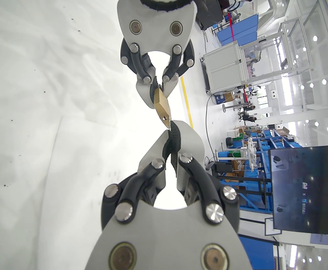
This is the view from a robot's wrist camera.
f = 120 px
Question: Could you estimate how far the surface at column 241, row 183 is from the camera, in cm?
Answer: About 231.8 centimetres.

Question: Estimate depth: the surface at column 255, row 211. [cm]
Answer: About 228.4 centimetres.

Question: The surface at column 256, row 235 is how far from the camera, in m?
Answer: About 2.383 metres.

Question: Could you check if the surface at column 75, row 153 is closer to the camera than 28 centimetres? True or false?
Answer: True.

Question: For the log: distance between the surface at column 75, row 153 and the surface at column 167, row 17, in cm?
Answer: About 22.0 centimetres.

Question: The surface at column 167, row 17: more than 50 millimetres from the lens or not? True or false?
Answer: True.

